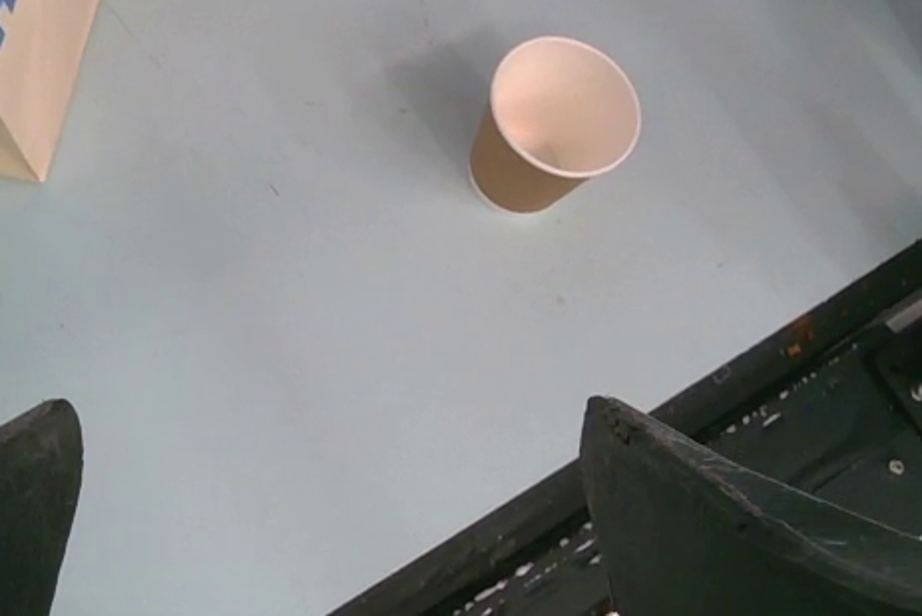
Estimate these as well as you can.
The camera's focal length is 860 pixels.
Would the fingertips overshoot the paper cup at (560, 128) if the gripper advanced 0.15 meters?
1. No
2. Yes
1
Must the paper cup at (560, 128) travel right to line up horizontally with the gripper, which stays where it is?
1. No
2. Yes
1
